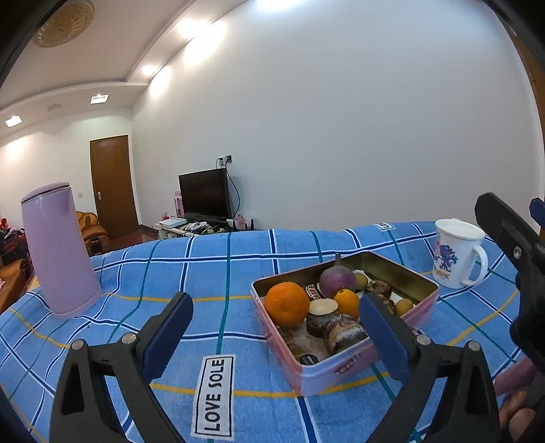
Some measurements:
Suppose the small yellowish fruit seen at (x=360, y=279) gets flicked horizontally so it leaves the picture as soon as possible. Does it go left or right?
Right.

To tow the small yellowish fruit seen at (x=360, y=279) toward the nearer side edge of the picture, do you pull it left?
No.

